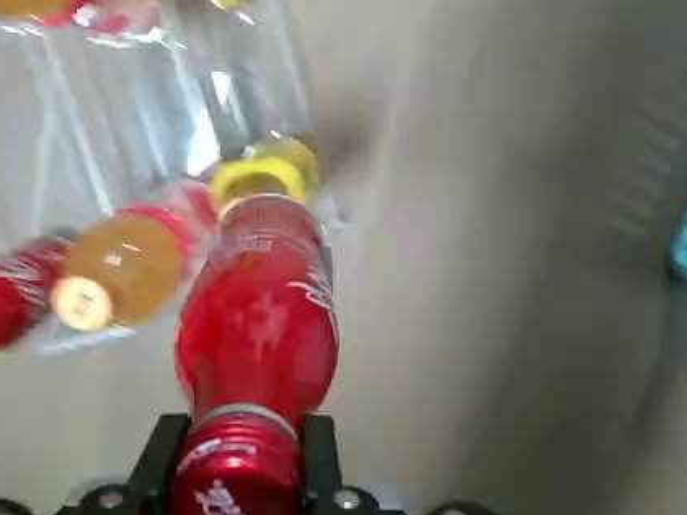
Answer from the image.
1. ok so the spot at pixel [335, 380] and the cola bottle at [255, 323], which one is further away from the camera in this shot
spot at pixel [335, 380]
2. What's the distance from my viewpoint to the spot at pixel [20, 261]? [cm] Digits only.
36.9
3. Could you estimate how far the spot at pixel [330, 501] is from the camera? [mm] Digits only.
110
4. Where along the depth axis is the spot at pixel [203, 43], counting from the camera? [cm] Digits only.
55.2
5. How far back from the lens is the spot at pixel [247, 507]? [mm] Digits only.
124
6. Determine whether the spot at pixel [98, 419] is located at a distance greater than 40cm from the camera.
Yes.
